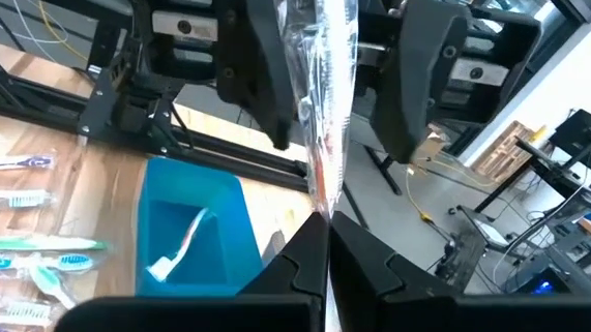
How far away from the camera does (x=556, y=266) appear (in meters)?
2.366

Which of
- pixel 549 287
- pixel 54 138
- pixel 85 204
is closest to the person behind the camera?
pixel 85 204

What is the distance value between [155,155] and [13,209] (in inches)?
8.14

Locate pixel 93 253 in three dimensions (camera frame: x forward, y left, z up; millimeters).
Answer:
(360, 217, -95)

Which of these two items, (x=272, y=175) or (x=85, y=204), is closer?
(x=85, y=204)

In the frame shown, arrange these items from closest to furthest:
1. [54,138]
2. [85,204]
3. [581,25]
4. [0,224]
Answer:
[0,224], [85,204], [54,138], [581,25]

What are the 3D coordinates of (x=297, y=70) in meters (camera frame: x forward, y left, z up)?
(0.098, -0.001, 0.028)

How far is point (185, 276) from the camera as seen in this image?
1.296 ft

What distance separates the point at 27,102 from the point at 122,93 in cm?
11.7

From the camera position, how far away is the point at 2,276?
0.984ft

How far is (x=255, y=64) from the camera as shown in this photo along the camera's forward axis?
0.437 feet

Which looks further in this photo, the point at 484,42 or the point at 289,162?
the point at 289,162

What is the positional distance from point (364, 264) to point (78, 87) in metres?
0.643

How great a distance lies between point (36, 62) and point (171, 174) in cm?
34.5

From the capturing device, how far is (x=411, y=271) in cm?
6.5

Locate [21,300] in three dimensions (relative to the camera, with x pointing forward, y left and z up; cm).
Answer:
(29.4, 24.1, -11.8)

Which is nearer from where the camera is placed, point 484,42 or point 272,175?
point 484,42

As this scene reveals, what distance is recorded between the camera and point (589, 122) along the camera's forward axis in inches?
106.61

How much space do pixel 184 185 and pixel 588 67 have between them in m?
5.204

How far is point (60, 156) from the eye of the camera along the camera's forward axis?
1.428ft

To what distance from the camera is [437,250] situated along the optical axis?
2.718 metres

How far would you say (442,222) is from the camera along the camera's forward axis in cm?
317.4

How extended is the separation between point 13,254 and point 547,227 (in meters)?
3.827
